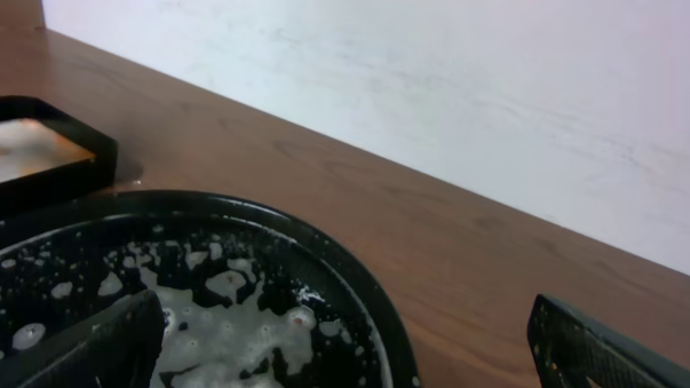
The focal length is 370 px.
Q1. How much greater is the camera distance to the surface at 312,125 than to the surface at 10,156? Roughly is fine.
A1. about 11 inches

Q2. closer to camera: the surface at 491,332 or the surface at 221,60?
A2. the surface at 491,332

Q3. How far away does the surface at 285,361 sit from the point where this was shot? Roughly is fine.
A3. about 11 inches

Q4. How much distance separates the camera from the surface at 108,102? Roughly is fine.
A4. about 23 inches

